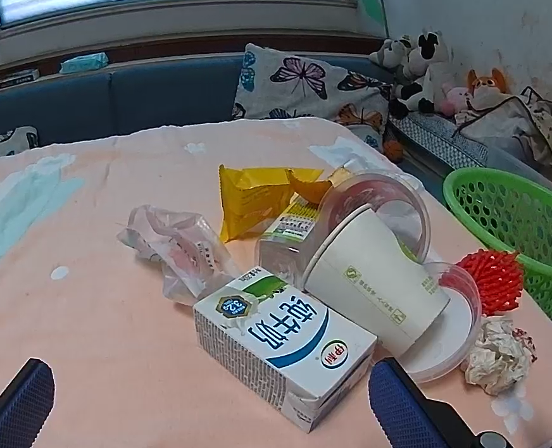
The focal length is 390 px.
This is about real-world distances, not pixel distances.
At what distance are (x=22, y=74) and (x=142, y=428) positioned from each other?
170.2 centimetres

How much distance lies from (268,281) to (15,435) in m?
0.22

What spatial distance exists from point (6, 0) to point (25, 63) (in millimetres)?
705

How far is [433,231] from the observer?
0.43 m

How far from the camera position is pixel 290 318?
0.808 ft

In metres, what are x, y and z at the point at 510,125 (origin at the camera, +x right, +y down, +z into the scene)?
(0.754, -0.316, 1.045)

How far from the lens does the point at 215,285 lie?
0.910 ft

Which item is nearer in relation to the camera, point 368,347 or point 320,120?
point 368,347

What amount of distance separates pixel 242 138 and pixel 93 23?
1.66 m

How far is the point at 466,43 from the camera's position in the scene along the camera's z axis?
1.28 m

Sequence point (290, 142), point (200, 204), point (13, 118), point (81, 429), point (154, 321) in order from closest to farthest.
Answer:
1. point (81, 429)
2. point (154, 321)
3. point (200, 204)
4. point (290, 142)
5. point (13, 118)

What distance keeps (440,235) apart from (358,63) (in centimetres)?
129.4

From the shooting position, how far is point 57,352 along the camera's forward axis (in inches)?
9.89

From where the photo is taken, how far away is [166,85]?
1338mm

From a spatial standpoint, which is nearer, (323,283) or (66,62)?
(323,283)

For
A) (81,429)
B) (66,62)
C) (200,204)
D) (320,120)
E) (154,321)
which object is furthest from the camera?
(66,62)

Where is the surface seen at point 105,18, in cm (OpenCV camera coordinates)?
(-85.5, -112.5, 173.1)

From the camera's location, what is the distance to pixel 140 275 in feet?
1.11

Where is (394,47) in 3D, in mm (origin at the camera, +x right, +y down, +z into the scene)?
(522, -743, 1478)

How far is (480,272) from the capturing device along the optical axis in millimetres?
286

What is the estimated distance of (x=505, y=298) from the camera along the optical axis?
0.884ft

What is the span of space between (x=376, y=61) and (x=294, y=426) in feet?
5.25
